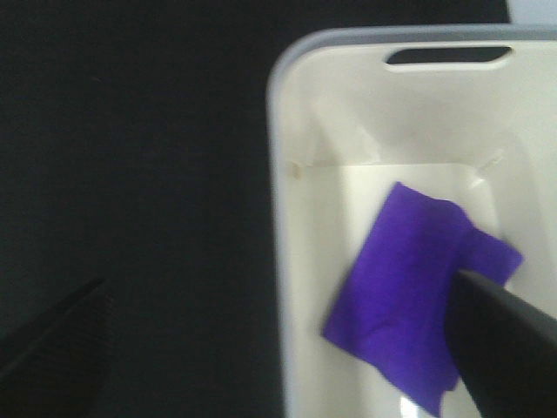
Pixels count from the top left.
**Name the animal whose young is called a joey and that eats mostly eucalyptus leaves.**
The koala.

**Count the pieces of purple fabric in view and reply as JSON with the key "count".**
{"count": 1}

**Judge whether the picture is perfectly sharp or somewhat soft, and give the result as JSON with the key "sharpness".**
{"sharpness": "somewhat soft"}

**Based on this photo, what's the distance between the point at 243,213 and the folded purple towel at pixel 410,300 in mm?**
183 millimeters

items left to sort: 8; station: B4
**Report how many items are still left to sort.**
There are 8 items left to sort.

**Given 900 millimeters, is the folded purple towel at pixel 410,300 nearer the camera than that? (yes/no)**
yes

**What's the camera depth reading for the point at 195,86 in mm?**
475 millimeters

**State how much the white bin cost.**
Can't tell from the photo.

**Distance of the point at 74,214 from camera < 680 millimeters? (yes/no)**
yes

